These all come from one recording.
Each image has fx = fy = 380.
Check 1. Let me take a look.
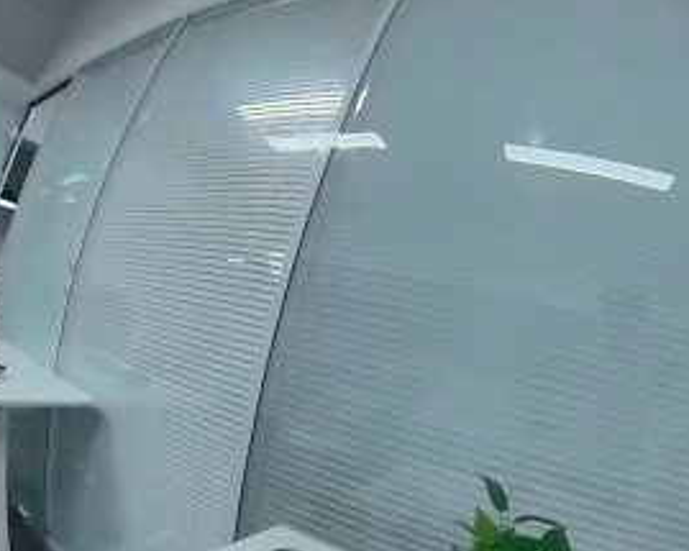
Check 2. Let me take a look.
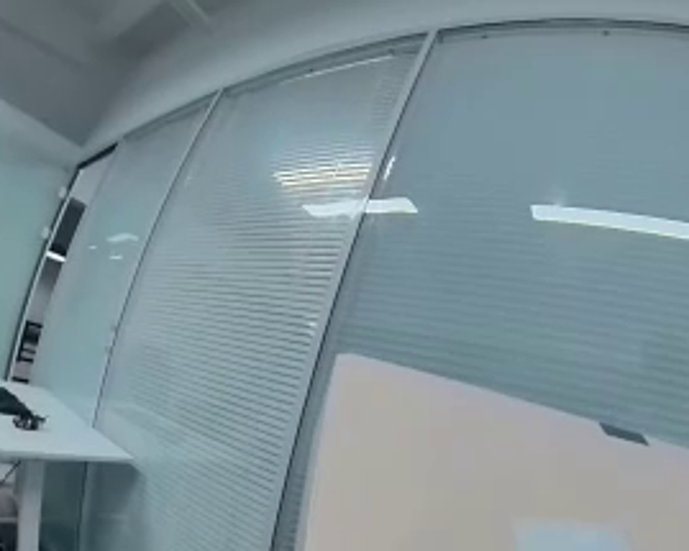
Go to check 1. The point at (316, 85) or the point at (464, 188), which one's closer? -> The point at (464, 188) sits closer.
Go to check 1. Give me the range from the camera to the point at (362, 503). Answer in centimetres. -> Somewhere near 72.7 cm.
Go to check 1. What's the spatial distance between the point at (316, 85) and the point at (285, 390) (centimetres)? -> About 86.7 cm, straight-line.
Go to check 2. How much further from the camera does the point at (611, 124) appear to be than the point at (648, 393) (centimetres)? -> Approximately 29.7 cm.
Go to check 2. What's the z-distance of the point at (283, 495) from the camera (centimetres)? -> Depth: 84.1 cm.
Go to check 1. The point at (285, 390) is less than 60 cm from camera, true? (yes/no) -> No
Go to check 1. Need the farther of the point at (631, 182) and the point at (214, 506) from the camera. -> The point at (214, 506) sits farther back.
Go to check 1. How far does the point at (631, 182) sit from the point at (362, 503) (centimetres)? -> The distance is about 89.7 cm.
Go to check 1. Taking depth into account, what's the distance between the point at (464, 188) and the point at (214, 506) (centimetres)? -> roughly 100.3 cm
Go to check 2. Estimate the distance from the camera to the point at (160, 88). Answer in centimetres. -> Its depth is about 263.0 cm.
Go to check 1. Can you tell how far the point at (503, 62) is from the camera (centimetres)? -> 93.0 cm from the camera.
